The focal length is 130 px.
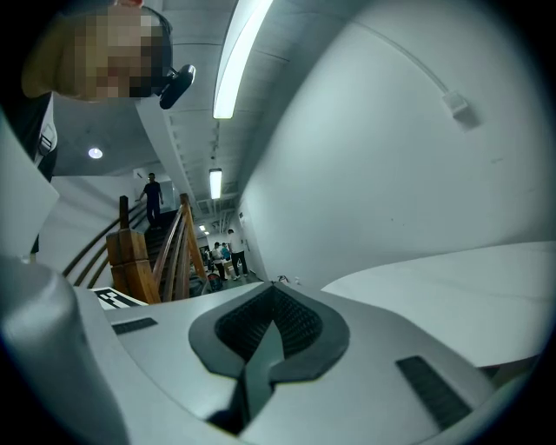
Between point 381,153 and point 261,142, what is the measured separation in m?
1.554

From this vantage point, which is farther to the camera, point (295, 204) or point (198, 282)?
point (198, 282)

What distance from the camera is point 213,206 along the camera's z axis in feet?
11.857

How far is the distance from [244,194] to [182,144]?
1564 mm

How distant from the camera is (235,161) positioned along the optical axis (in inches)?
92.34

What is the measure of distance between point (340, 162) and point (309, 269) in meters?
1.098

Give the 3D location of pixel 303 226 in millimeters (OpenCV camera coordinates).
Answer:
(248, 69, 1306)

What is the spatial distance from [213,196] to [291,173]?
224.9cm

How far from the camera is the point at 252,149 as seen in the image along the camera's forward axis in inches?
78.76

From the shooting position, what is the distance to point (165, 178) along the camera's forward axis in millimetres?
4579

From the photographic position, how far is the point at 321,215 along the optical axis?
1065 millimetres

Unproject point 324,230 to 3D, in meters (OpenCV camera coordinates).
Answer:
(0.383, 0.095, 1.070)

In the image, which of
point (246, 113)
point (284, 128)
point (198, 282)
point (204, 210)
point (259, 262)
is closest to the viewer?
point (284, 128)

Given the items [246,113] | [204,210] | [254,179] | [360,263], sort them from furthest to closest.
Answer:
1. [204,210]
2. [254,179]
3. [246,113]
4. [360,263]

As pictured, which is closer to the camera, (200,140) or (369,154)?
(369,154)

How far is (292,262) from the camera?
5.429ft

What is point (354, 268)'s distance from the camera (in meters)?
0.860

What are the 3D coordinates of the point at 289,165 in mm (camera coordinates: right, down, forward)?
(110, -555, 1291)

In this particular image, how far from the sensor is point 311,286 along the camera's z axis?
1.396 metres

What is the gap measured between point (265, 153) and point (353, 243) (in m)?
1.525

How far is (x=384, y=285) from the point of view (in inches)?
16.83

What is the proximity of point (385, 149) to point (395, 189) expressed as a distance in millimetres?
224

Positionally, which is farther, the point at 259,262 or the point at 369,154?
the point at 259,262
